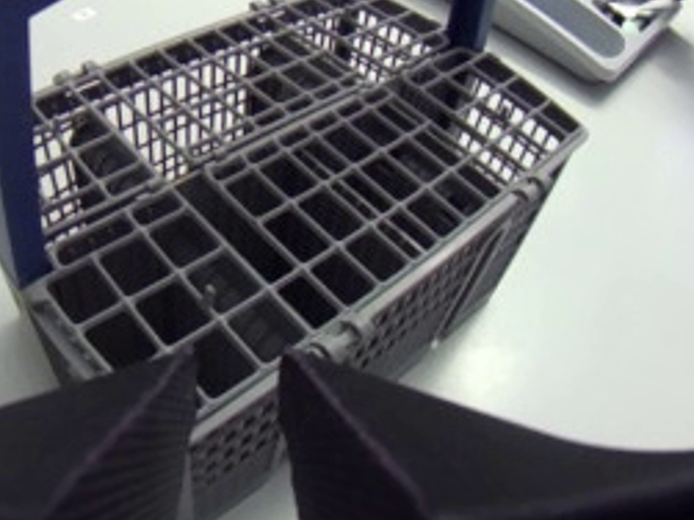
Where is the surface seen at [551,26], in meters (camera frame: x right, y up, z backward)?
(0.180, 0.191, -0.487)

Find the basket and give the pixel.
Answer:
(291, 197)

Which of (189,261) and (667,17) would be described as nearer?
(189,261)

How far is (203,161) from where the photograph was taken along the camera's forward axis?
0.199 metres

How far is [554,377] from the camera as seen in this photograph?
32.0 cm

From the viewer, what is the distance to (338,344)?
0.551 ft

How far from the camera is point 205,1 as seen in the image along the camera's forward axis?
495 mm

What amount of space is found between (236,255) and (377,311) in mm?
44

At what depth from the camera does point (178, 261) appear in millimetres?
182

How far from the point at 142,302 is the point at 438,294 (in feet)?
0.365

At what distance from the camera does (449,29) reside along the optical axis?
27.6 cm

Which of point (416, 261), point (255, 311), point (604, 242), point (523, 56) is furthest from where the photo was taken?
point (523, 56)

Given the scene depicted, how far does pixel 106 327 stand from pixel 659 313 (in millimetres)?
331

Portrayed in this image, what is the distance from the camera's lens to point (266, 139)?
21.2 cm

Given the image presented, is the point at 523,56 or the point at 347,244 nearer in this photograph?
the point at 347,244

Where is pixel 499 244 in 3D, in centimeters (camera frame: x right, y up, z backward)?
(6.3, 0.6, -25.4)

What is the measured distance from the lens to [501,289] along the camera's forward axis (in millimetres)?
351

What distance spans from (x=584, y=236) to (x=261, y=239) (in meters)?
0.272
